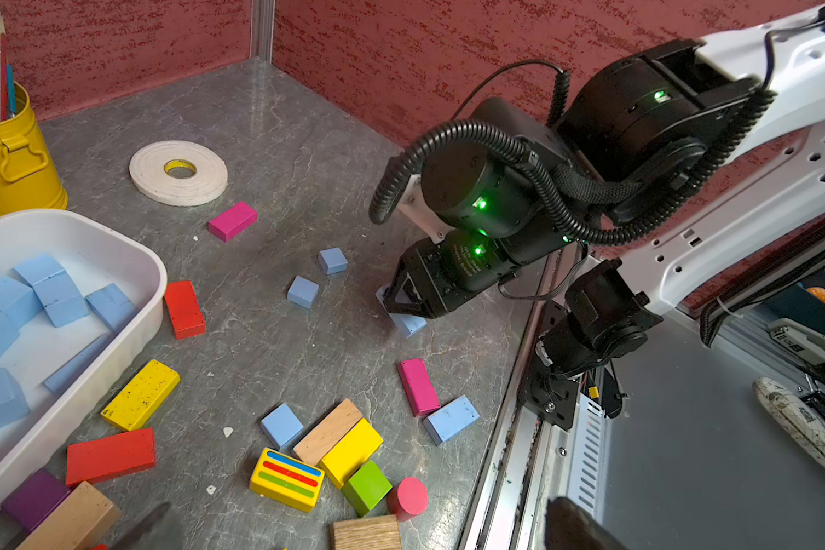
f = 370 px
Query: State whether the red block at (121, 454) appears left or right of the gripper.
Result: left
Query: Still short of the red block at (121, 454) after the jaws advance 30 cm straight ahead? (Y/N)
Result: N.
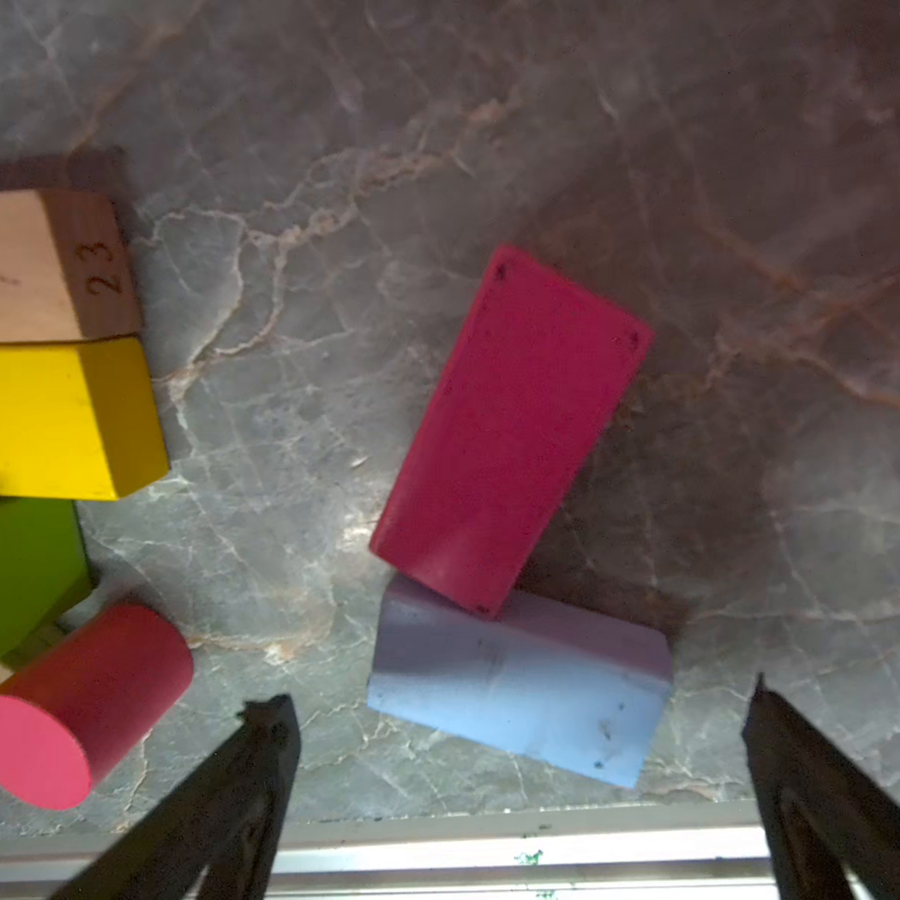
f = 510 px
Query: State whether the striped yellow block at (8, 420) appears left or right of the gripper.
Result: left
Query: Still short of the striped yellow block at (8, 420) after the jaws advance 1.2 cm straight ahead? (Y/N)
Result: Y.
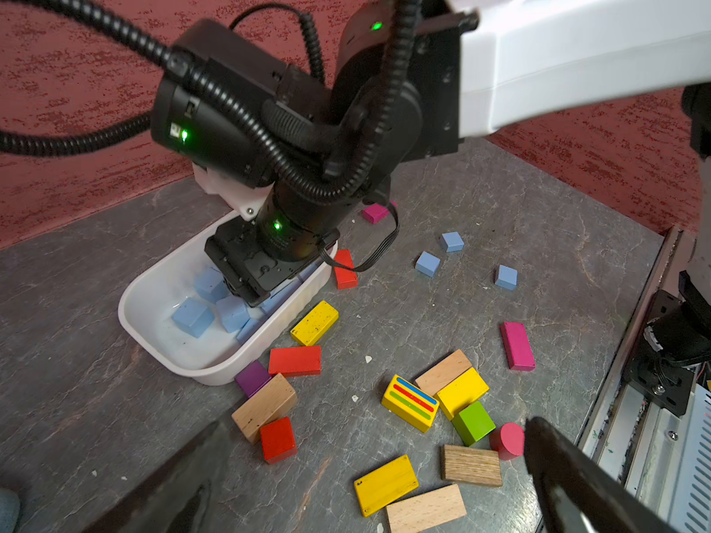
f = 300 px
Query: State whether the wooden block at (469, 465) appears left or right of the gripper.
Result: right
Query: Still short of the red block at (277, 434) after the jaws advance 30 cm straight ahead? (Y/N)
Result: N.
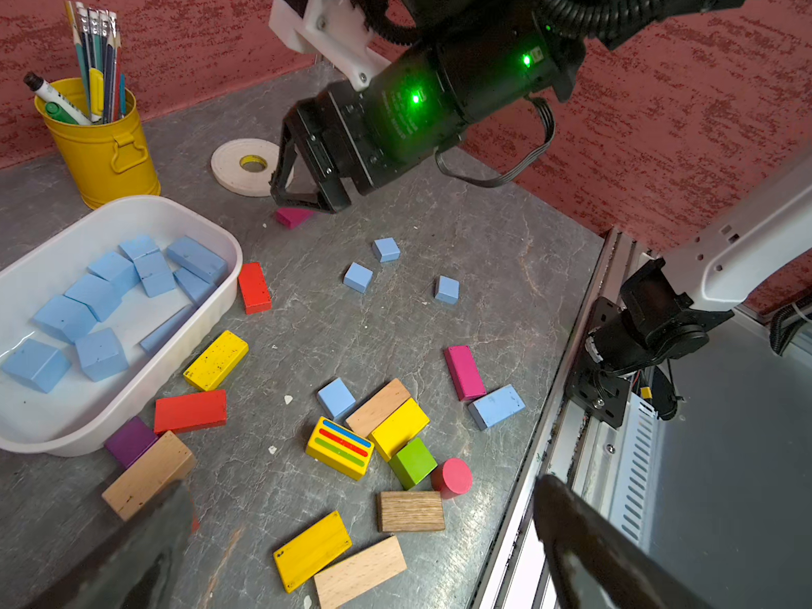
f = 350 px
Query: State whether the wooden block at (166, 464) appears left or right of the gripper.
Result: left
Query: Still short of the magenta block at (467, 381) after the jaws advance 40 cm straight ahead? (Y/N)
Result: N.
